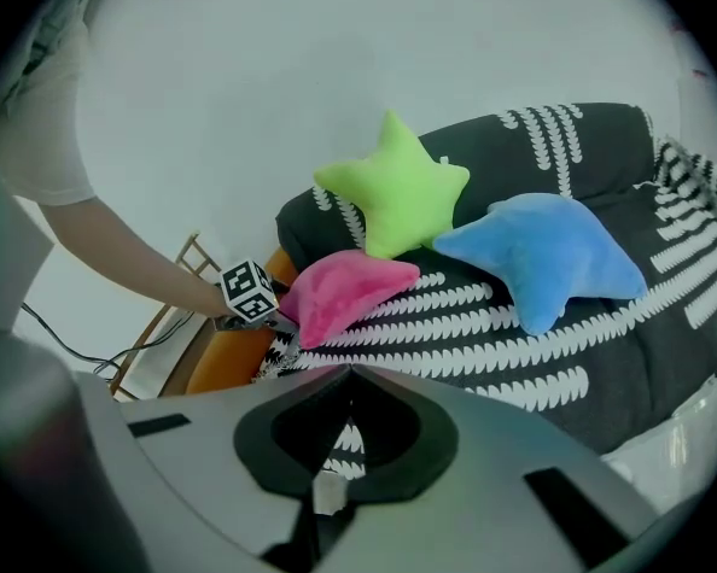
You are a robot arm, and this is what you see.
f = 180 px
Find how much deeper the point at [285, 311] is than the point at [493, 268] in this image. -> In this image, the point at [285, 311] is behind the point at [493, 268] by roughly 14.7 cm.
Of the point at [302, 168] and the striped blanket at [491, 349], which lies nearer to the camera? -> Depth-wise, of the point at [302, 168] and the striped blanket at [491, 349], the nearer is the striped blanket at [491, 349].
nearer the camera? the point at [248, 361] or the point at [229, 221] -> Between the point at [248, 361] and the point at [229, 221], the one closer to the camera is the point at [248, 361].
How much is the distance from the point at [248, 361] to the point at [285, 311]? -> From the point at [248, 361] to the point at [285, 311] it is 16.2 cm.
distance camera the point at [431, 177] -> The depth of the point at [431, 177] is 31.7 cm.
From the camera, how far is the point at [255, 361]? -> In camera coordinates, the point at [255, 361] has a depth of 40.7 cm.
